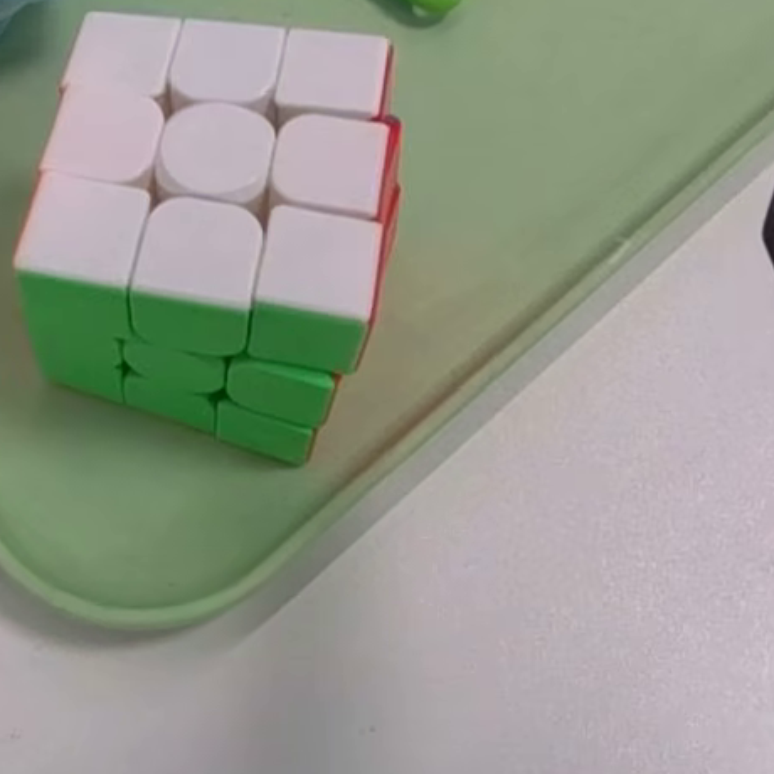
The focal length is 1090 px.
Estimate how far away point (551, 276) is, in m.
0.231
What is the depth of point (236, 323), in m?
0.168
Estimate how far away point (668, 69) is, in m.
0.258
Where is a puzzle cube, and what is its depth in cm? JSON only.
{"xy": [217, 187], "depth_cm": 17.4}
